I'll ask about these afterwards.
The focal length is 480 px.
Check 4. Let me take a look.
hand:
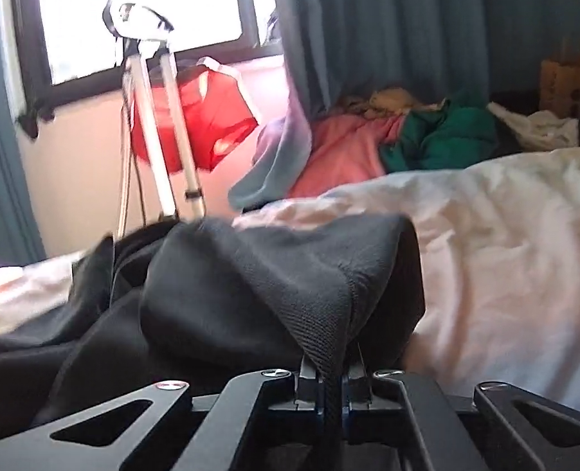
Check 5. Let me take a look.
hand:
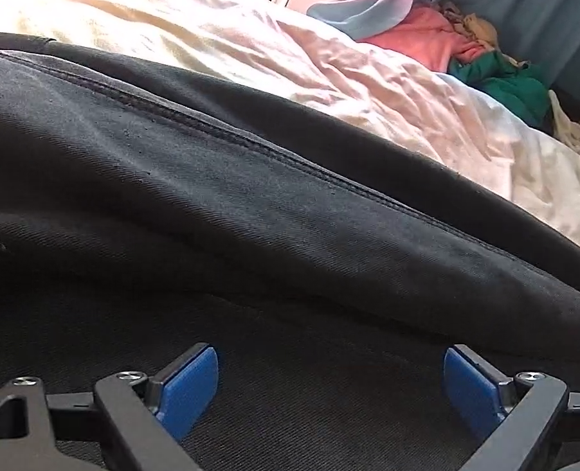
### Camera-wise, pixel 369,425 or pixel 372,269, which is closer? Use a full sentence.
In the comparison between pixel 369,425 and pixel 372,269, the closer to the camera is pixel 369,425.

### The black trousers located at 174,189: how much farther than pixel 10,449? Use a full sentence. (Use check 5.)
The difference in camera distance, the black trousers located at 174,189 minus pixel 10,449, is 15 cm.

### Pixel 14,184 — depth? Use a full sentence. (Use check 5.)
Pixel 14,184 has a depth from the camera of 20 cm.

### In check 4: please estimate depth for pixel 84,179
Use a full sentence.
Pixel 84,179 appears at a camera distance of 165 cm.

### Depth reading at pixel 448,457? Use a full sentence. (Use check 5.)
The scene depth at pixel 448,457 is 21 cm.

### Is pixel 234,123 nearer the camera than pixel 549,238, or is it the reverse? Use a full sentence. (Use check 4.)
Of pixel 549,238 and pixel 234,123, the one nearer the lens is pixel 549,238.

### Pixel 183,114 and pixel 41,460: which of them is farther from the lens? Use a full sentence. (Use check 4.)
Comparing pixel 41,460 and pixel 183,114, the more distant object is pixel 183,114.

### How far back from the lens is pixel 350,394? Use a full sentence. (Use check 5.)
Measured from the camera, pixel 350,394 is 22 cm away.

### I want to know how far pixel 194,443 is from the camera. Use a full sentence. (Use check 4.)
Judging by eye, pixel 194,443 is 7 cm from the camera.

